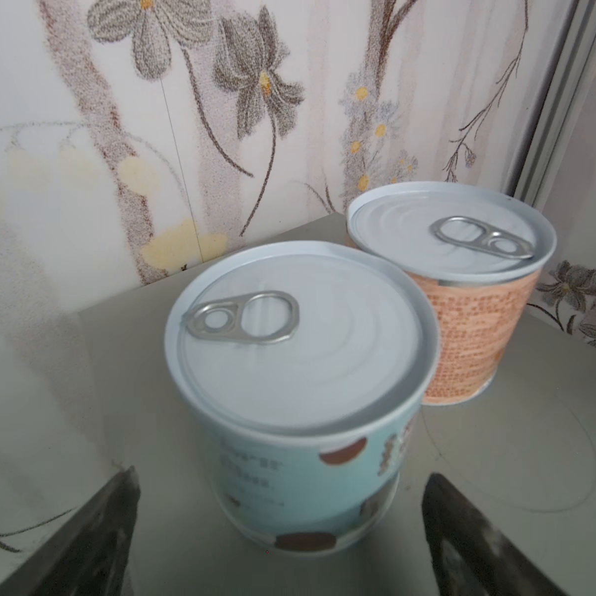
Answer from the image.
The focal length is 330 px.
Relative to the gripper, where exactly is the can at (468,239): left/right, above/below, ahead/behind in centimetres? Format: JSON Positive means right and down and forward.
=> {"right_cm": 7.2, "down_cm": -4.9, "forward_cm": 5.7}
